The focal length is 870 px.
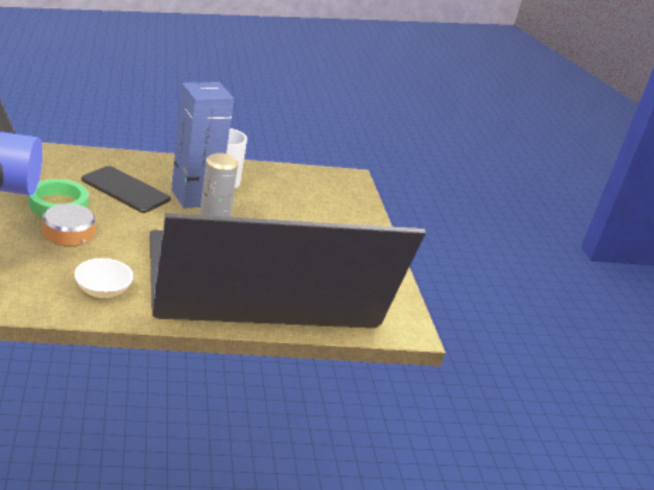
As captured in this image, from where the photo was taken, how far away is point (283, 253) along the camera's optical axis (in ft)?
3.837

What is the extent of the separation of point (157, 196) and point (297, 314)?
16.05 inches

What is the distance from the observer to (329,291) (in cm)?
124.7

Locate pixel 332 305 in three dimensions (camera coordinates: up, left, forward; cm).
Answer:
(-8.8, -0.8, 127.4)

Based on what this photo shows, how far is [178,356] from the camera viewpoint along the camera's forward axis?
2.379 metres

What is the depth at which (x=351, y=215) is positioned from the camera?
1.622 m

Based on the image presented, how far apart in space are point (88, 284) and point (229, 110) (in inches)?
15.46

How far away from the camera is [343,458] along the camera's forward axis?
2.173 metres

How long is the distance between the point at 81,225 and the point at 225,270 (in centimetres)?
31.6

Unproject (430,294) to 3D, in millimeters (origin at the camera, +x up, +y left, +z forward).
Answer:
(-161, -332, 2890)

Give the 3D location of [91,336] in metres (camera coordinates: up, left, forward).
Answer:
(-0.130, 0.332, 1.203)

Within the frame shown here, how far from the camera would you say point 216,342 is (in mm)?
1242

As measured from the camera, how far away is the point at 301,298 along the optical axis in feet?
4.109

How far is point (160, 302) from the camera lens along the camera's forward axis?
1.221 metres

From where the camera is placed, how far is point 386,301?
1.282 meters
